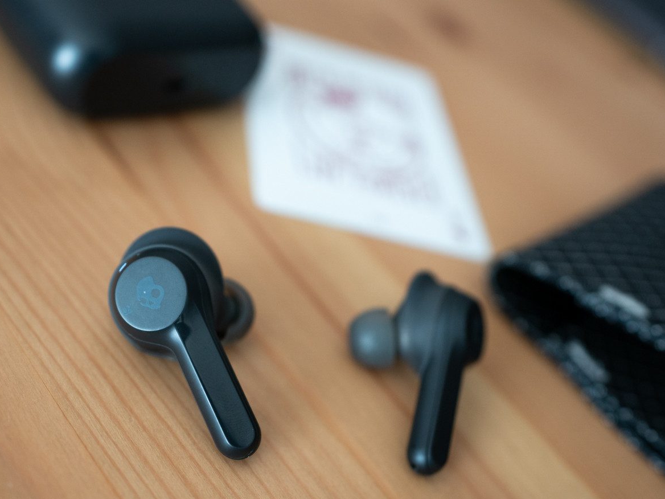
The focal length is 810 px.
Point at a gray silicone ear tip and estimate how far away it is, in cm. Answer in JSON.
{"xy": [237, 311], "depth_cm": 15.3}
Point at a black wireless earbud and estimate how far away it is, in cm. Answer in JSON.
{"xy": [189, 324], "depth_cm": 13.5}
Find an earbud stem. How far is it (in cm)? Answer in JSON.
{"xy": [215, 385], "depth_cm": 13.4}
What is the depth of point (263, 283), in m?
0.168
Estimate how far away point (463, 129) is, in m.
0.231
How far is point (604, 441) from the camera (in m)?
0.174
